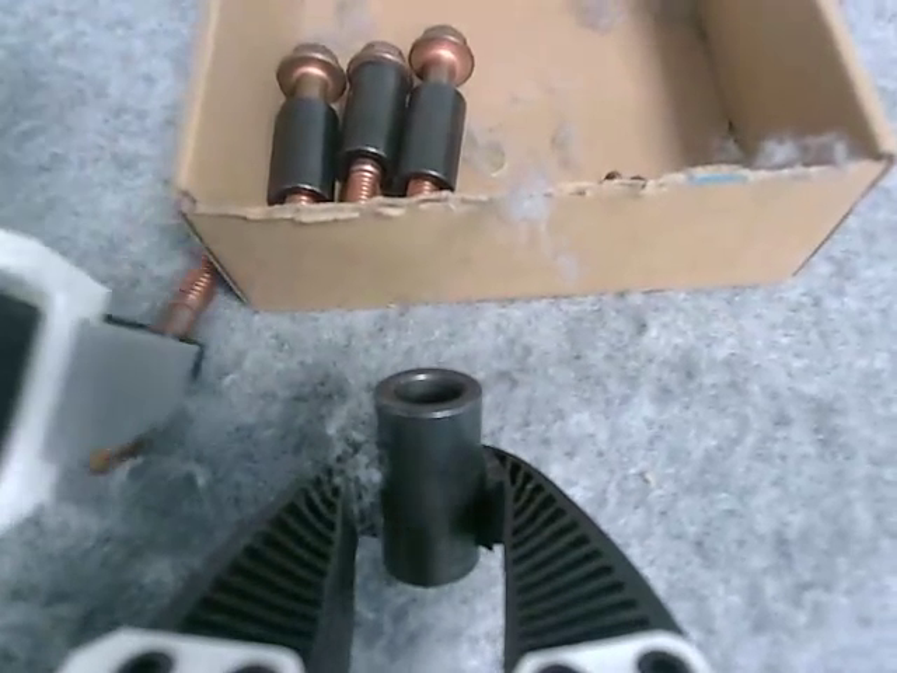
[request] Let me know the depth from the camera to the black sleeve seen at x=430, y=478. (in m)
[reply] 0.105 meters or so.
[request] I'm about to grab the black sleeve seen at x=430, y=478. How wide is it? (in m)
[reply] Close to 0.018 meters.
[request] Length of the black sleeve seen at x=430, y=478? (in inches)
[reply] It measures roughly 1.5 inches.
